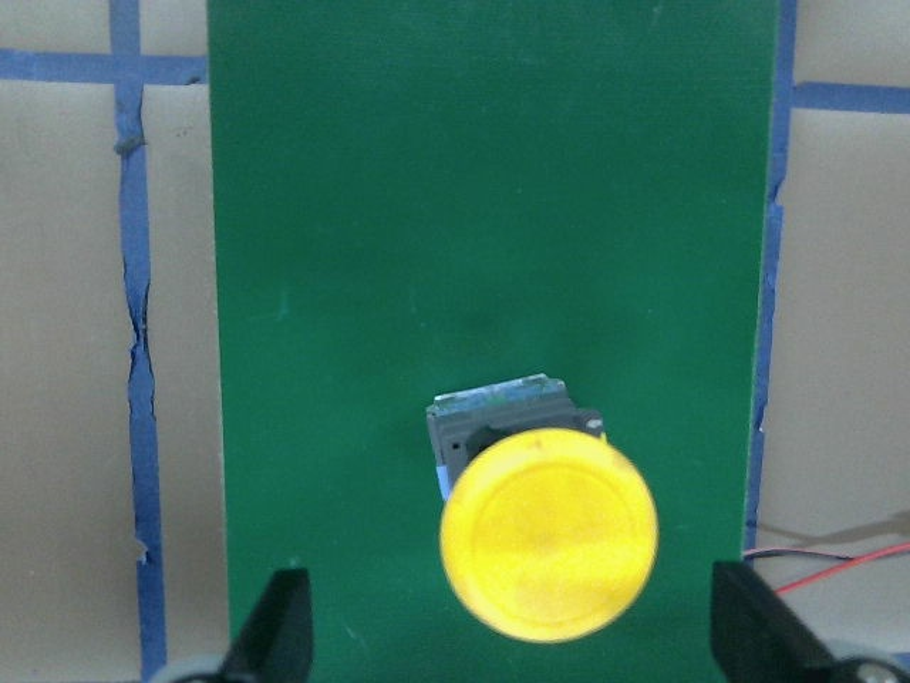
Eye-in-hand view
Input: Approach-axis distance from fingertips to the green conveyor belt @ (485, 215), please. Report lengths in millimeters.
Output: 27 mm
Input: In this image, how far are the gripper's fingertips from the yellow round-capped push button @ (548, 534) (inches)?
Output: 1.5 in
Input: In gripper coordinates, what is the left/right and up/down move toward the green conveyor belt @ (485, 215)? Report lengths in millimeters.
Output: left 4 mm, up 89 mm
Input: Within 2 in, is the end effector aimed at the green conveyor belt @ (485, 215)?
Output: no
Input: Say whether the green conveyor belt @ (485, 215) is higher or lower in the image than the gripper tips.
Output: higher
